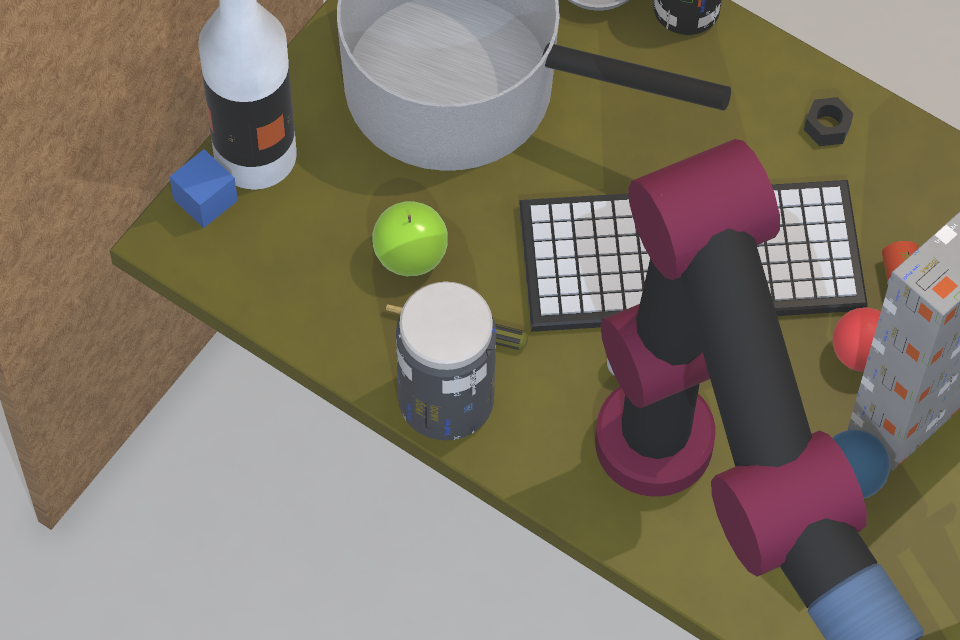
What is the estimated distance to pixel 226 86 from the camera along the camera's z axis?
2483 mm

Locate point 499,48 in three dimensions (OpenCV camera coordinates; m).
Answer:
(0.018, -0.254, 2.702)

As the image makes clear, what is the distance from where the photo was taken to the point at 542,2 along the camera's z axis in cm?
264.6

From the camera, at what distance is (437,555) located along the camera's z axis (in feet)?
11.183

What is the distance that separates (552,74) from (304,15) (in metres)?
0.670

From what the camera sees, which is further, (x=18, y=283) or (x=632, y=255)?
(x=18, y=283)

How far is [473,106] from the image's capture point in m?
2.546

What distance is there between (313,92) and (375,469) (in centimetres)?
87.1

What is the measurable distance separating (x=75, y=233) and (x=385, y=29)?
1.609 ft

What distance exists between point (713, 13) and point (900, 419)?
475mm

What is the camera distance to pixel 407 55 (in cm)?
269.7

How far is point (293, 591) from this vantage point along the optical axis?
11.107 feet

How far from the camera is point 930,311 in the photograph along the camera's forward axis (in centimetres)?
226.2

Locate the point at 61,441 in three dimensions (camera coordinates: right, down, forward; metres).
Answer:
(-0.479, 0.139, 3.296)

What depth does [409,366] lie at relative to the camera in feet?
7.917

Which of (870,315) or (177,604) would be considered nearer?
(870,315)

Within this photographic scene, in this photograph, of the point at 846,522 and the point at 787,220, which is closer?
the point at 846,522
